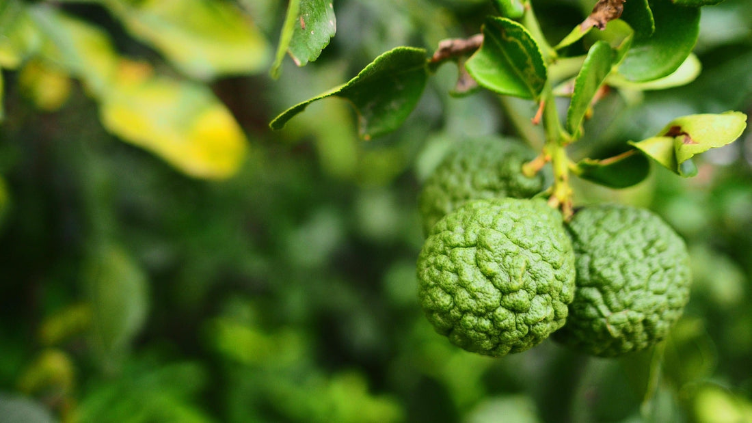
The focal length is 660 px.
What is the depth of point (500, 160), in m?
0.243
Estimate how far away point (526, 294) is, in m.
0.196
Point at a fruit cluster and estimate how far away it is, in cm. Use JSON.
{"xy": [541, 263], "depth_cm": 19.8}
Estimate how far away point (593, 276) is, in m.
0.219
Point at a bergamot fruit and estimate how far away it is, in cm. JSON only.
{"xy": [497, 275], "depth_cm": 19.6}
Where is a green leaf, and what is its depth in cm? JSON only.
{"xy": [377, 92], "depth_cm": 22.5}
